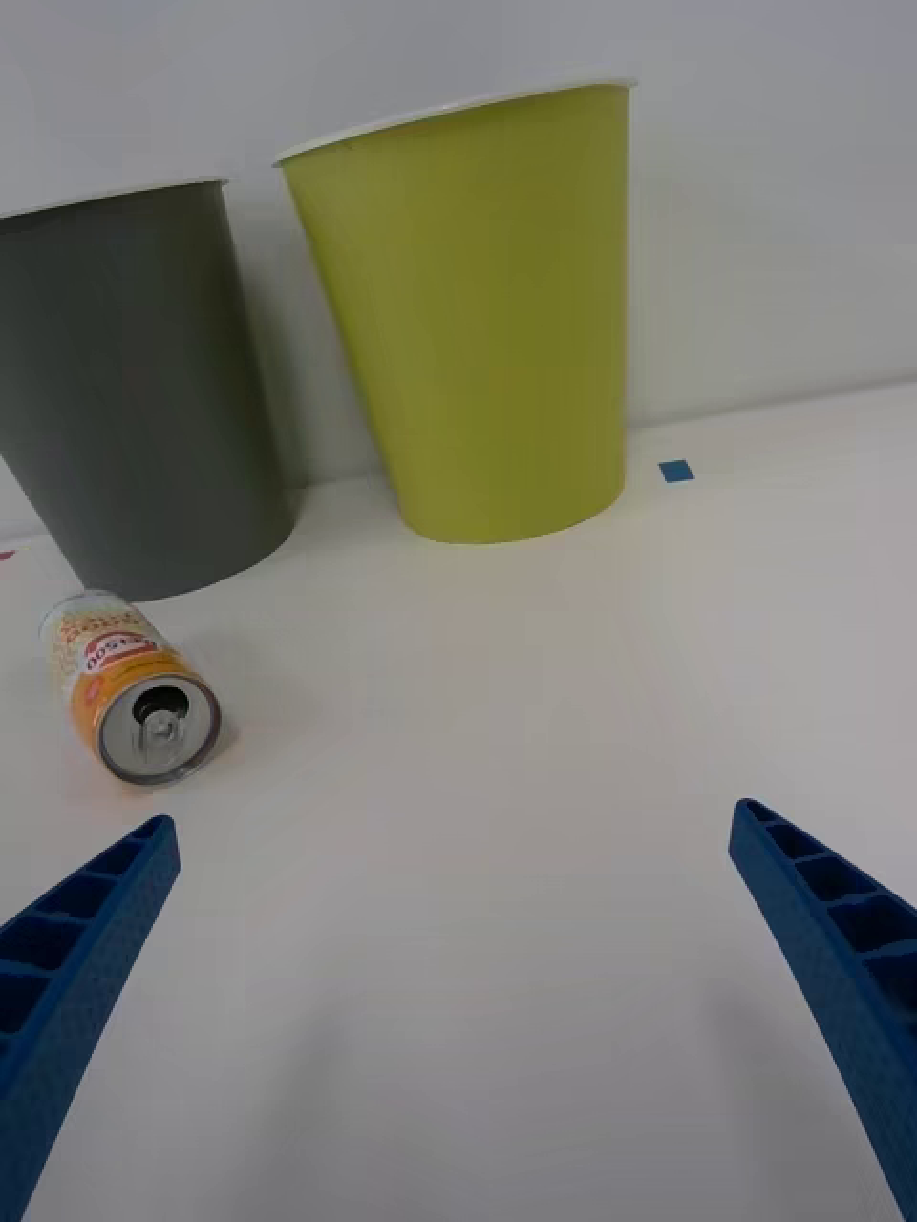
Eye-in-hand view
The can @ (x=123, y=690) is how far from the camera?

29.6 centimetres.

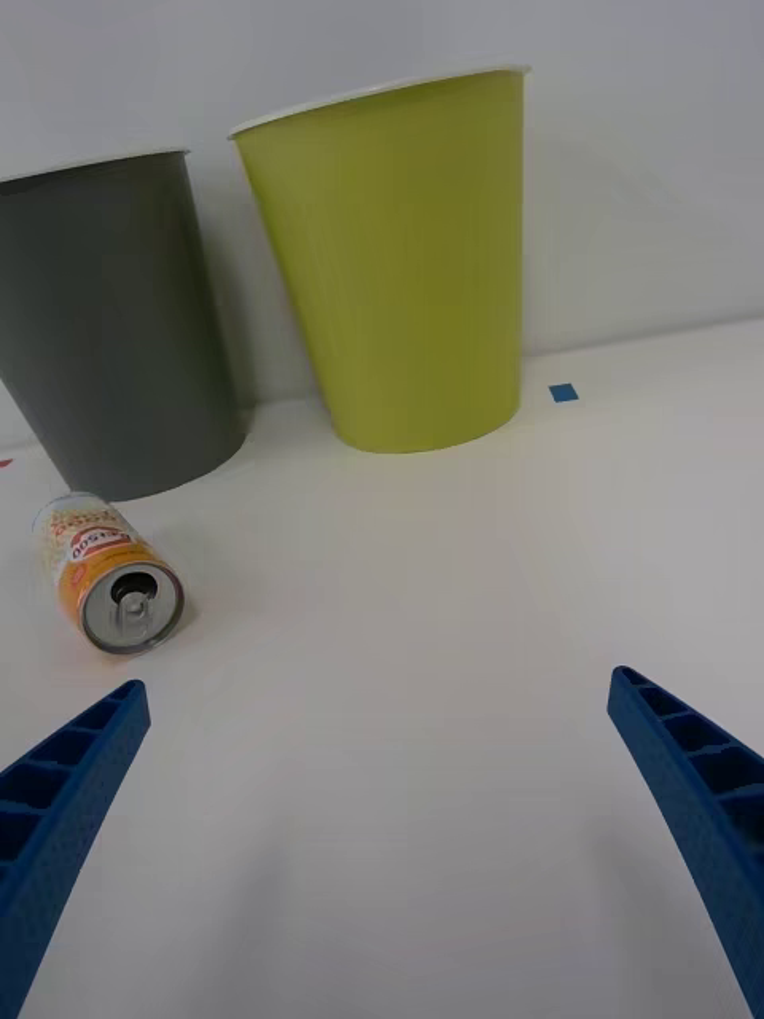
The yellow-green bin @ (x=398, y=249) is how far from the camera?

38.7 centimetres.

